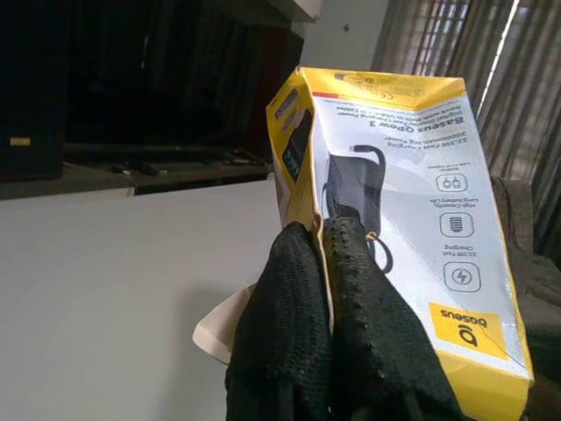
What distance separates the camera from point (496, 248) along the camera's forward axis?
0.402 feet

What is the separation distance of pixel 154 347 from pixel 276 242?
0.288 m

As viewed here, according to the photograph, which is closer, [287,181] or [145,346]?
[287,181]

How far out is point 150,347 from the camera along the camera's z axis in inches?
12.58

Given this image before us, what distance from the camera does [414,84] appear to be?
0.169m

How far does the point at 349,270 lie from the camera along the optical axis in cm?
7.1

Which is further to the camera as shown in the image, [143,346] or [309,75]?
[143,346]

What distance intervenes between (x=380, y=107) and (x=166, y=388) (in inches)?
10.35

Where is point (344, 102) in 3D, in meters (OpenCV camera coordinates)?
(0.026, -0.047, 0.152)

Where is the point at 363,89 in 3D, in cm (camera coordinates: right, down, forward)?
(3.6, -5.5, 16.0)

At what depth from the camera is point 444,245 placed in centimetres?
12.6

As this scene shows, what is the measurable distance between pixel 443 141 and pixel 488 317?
0.076 meters

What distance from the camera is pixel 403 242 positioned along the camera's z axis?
0.415ft

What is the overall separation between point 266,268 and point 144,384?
10.32 inches

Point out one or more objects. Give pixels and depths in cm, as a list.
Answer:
- package (412, 220): 13.2 cm

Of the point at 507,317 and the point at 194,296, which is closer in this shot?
the point at 507,317

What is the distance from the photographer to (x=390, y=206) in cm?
13.5

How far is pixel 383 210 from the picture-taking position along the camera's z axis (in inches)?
5.24
